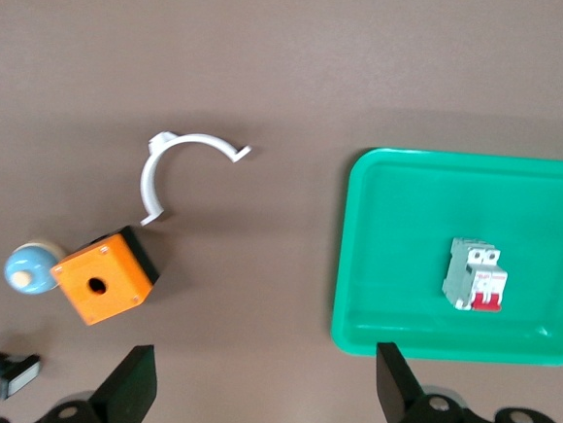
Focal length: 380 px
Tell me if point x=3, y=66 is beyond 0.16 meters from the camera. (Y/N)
Y.
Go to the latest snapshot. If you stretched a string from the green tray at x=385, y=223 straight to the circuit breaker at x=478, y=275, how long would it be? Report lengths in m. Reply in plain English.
Just about 0.115 meters.
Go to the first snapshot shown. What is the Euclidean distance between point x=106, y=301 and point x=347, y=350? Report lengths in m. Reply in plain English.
Just about 0.292 meters.
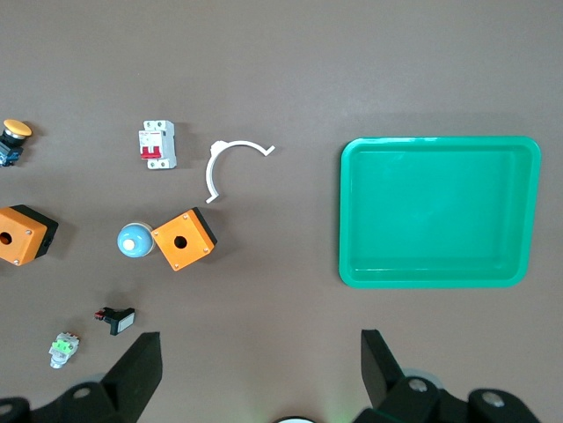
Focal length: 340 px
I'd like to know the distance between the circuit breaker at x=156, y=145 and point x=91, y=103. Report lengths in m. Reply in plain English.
I'd say 0.167 meters.
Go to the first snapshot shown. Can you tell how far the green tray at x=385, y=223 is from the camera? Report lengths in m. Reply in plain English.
Roughly 0.451 meters.
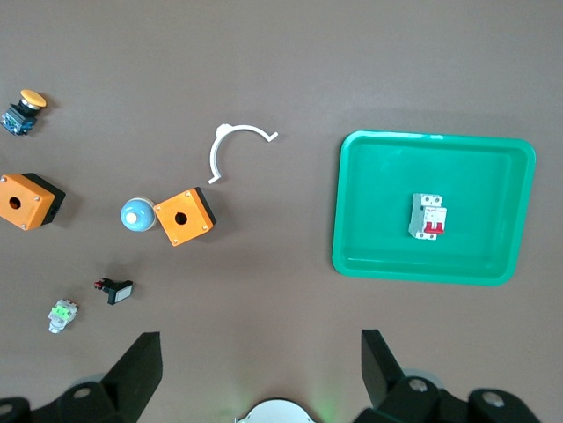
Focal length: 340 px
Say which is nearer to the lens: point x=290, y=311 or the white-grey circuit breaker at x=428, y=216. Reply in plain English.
Going with the white-grey circuit breaker at x=428, y=216.
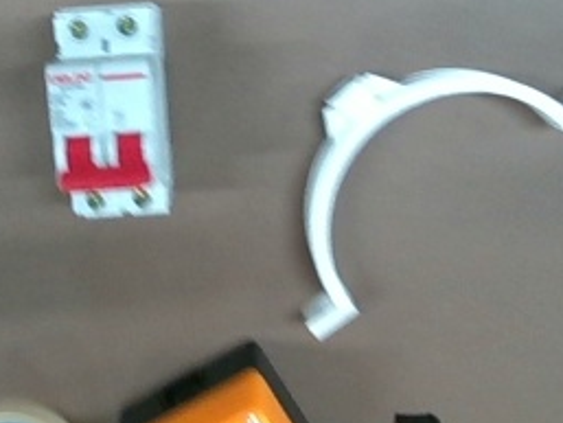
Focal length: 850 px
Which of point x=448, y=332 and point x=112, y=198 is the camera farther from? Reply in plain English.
That's point x=448, y=332.
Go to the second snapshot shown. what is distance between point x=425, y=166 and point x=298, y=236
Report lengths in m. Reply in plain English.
Looks like 0.253 meters.
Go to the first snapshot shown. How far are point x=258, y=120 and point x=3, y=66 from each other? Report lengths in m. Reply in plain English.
My estimate is 0.276 meters.
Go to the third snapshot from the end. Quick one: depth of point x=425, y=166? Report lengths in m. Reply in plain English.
Looks like 0.592 meters.
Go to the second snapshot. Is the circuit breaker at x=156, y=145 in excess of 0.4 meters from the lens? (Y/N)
Y.
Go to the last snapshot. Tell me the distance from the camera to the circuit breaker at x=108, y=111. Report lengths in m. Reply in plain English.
Around 0.287 meters.
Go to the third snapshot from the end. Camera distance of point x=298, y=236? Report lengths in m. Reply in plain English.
It's about 0.620 meters away.
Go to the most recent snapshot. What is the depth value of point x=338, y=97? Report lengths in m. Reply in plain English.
About 0.340 meters from the camera.
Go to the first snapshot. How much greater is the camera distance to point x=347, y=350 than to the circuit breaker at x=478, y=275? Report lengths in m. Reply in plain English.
0.072 meters more distance.
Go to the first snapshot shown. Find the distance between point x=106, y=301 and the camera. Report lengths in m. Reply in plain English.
It's roughly 0.416 meters from the lens.
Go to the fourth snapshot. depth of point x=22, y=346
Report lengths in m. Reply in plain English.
Somewhere near 0.376 meters.
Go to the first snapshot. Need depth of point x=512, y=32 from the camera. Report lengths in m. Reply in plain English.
It's roughly 0.385 meters from the lens.
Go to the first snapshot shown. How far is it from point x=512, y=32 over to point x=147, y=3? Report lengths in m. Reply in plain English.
Just about 0.380 meters.
